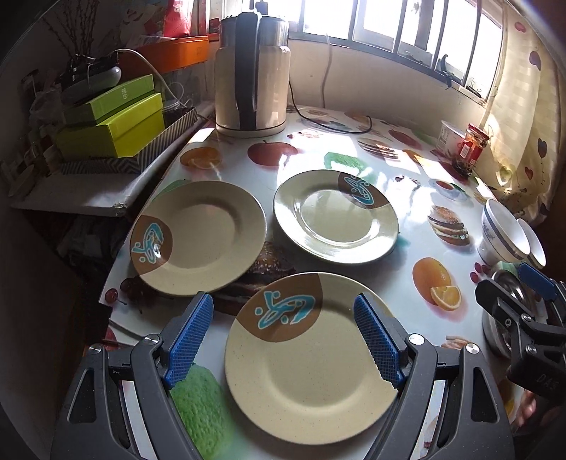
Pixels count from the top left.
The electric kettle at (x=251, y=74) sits 234 millimeters from the camera.
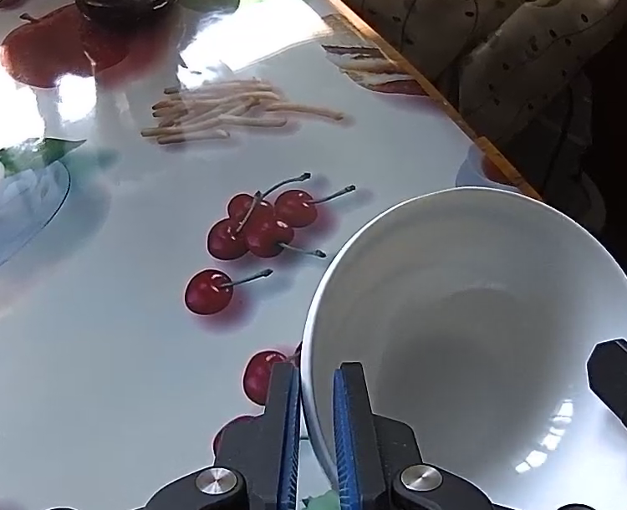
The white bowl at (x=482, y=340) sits 156 millimeters from the camera.
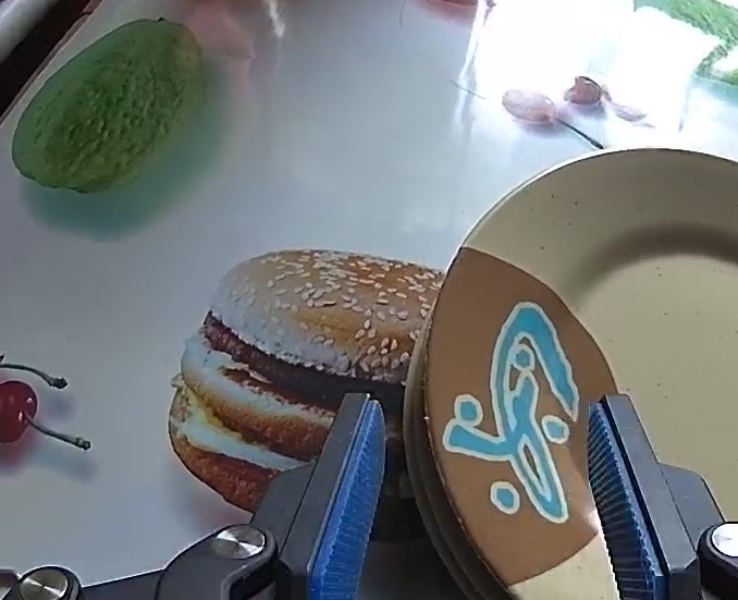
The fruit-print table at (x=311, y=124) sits 227 millimeters from the camera.
